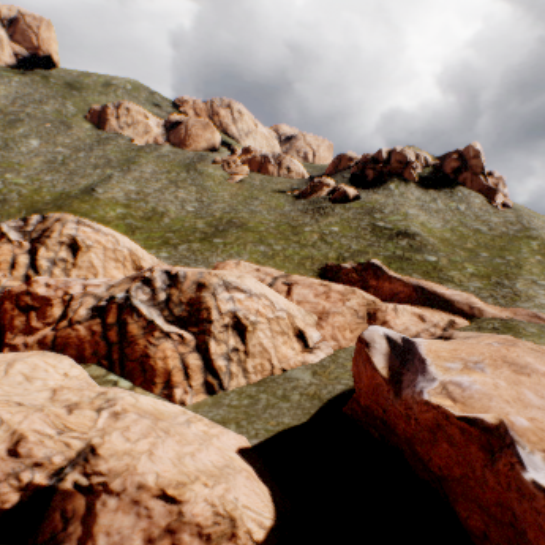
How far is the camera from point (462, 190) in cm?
7421

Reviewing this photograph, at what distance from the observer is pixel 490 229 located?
205ft

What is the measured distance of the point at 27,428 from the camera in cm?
1958

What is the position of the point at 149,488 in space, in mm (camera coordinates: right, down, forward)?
(-4333, 7764, 17669)

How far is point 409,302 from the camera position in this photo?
3985 cm

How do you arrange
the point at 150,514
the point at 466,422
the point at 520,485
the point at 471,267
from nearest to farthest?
the point at 520,485, the point at 466,422, the point at 150,514, the point at 471,267

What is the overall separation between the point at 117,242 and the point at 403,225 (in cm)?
3451

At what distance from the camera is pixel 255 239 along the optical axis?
192 ft

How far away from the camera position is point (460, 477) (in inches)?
597

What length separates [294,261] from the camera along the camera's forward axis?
53219 millimetres

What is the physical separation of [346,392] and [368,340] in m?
7.25

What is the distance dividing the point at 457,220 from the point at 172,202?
126 feet

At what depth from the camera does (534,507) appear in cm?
999

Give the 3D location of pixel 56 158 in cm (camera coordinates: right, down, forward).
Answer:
(-3180, -1621, 8342)

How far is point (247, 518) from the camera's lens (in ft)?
54.2

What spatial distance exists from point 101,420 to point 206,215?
4993cm

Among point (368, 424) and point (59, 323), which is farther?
point (59, 323)

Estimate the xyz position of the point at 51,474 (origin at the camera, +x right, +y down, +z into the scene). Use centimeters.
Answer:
(-783, 732, 1822)

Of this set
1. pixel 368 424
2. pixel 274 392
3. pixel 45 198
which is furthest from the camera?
pixel 45 198

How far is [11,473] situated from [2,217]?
166 feet

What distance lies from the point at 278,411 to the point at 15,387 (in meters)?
12.5

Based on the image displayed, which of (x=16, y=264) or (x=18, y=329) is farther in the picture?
(x=16, y=264)

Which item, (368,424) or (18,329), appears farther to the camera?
(18,329)
